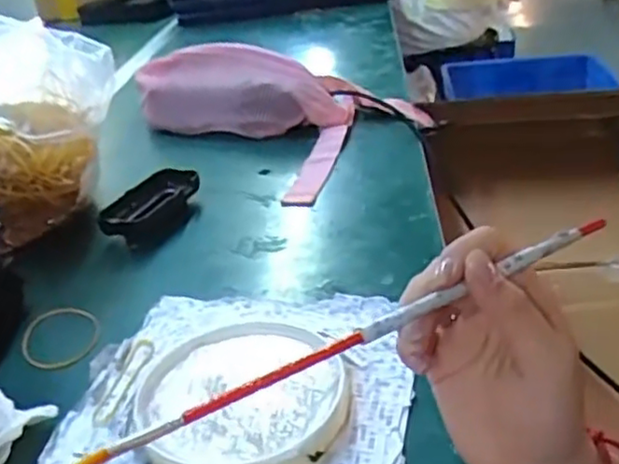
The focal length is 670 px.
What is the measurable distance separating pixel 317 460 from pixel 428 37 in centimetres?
195.6

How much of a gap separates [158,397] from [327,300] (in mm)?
138

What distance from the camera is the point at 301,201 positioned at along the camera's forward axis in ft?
2.034

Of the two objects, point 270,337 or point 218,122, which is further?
point 218,122

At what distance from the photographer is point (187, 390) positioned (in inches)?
15.35

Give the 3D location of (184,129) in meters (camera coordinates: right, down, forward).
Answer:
(-0.153, -0.125, 0.815)

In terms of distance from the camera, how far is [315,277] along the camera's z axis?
500 millimetres

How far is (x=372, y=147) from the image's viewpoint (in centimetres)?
71.5

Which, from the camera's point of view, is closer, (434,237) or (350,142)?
(434,237)

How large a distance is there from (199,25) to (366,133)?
843 mm

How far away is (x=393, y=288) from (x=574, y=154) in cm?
54.3

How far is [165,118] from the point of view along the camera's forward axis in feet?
2.695

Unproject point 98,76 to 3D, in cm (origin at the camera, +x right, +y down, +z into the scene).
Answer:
(-19.1, -14.1, 60.5)

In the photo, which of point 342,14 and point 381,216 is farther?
point 342,14

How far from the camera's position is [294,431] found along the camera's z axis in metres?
0.349

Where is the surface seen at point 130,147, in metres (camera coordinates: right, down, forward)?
(-0.227, -0.108, 0.845)

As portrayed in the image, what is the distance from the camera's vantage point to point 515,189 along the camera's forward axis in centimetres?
76.7

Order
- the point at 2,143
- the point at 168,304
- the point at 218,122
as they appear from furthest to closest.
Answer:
the point at 218,122 > the point at 2,143 > the point at 168,304

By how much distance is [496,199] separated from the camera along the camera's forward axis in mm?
747

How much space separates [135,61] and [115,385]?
115.7 cm

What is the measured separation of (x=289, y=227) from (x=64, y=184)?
0.204 meters

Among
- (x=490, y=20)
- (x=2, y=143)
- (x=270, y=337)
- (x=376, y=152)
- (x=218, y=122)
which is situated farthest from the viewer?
(x=490, y=20)

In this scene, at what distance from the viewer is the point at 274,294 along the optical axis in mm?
487
